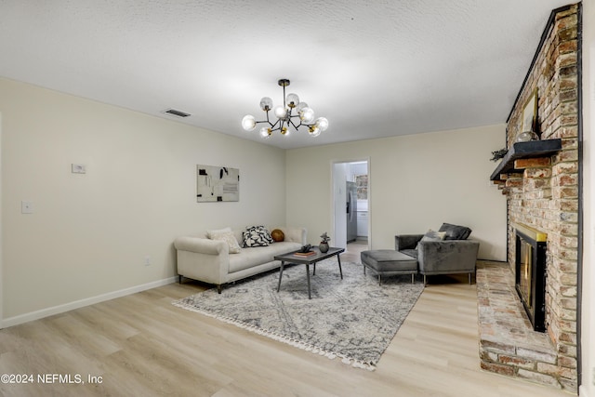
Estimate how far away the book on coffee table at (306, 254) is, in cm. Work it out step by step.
Opposite edges: (293, 255), (315, 252)
Actual size ≈ 29.1 cm
Size in the image = sqrt((315 - 293)^2 + (255 - 252)^2) = 22 px
Focal length ≈ 300 px
Distance = focal length * actual size / size in the image = 300 * 29.1 / 22 = 396.8 cm
